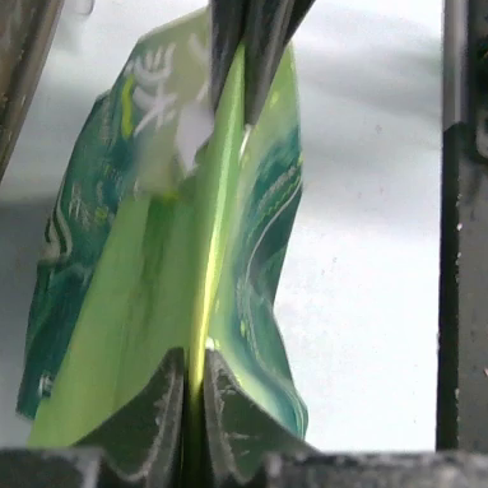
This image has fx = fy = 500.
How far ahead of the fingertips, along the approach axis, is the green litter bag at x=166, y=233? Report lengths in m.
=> about 0.039 meters
